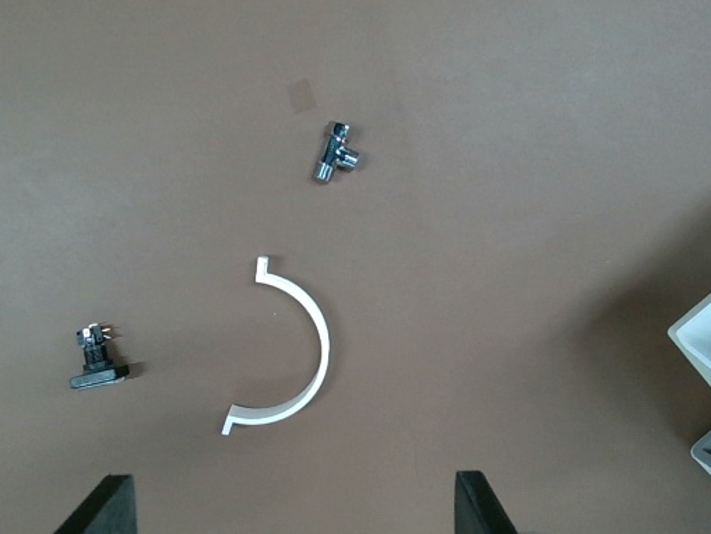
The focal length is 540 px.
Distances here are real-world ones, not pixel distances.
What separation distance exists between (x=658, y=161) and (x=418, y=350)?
0.311 m

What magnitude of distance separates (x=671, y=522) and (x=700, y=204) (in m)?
0.351

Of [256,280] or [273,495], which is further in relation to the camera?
[273,495]

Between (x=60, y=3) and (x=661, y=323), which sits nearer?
(x=60, y=3)

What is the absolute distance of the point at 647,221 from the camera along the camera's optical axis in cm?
56.9

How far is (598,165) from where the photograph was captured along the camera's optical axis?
0.561 m

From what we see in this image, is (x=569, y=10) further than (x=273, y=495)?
No

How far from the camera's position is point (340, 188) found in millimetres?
555

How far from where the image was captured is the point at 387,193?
0.557m

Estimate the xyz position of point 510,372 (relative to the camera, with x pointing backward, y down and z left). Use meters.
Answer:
(-0.583, 0.113, -0.165)

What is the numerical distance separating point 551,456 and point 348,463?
0.222 metres

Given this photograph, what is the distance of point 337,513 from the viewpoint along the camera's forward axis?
0.596 metres

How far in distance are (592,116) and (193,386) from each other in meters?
0.499

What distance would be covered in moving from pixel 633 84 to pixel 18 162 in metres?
0.628

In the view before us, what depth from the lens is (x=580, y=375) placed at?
23.05 inches

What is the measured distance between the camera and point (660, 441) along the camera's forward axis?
596 mm

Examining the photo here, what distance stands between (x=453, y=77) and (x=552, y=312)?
0.860ft

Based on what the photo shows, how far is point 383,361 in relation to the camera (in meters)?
0.578

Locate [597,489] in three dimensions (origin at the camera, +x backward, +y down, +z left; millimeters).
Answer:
(-601, 247, -267)

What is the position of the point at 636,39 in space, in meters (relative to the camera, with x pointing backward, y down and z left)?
(-0.547, -0.223, -0.276)

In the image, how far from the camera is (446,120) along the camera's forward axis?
21.67 inches
